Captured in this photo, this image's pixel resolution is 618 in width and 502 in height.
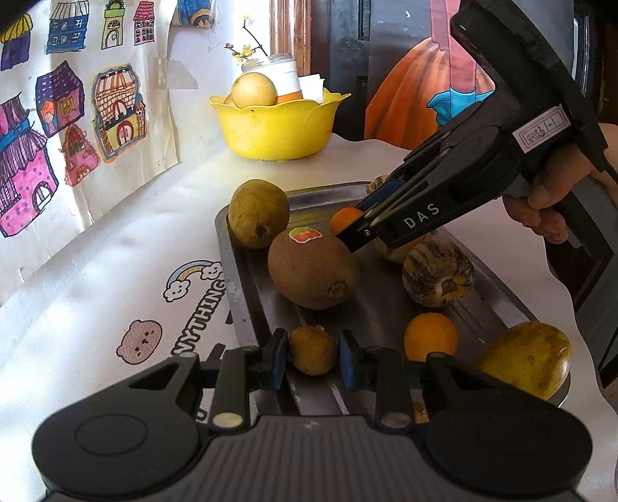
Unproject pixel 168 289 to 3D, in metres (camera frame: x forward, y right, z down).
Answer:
(0.209, -0.114, 0.018)

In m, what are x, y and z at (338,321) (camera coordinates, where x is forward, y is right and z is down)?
(0.190, 0.018, 0.036)

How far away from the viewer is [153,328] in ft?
0.584

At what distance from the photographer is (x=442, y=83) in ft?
1.827

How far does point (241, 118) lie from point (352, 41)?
456mm

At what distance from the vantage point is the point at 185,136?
367 millimetres

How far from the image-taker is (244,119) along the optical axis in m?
0.335

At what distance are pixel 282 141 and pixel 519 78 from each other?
0.326m

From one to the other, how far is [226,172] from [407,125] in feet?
1.714

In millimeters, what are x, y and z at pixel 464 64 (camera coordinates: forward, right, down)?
(504, 383, -508)

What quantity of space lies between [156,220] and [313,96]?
30.8cm

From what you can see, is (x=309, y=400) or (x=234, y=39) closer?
(x=309, y=400)

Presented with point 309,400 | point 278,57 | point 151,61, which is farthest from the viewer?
point 278,57

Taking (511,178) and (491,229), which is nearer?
(511,178)

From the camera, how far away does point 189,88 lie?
340mm

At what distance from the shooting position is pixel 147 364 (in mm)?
156

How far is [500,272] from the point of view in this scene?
0.226 metres

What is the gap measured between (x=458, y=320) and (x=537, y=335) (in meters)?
0.075

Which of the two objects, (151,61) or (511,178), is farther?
(151,61)

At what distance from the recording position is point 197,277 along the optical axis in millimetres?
220

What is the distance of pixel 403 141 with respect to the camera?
2.268 feet

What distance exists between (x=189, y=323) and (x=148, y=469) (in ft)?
0.510

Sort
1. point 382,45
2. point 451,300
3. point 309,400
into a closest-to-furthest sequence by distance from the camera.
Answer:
point 309,400 → point 451,300 → point 382,45
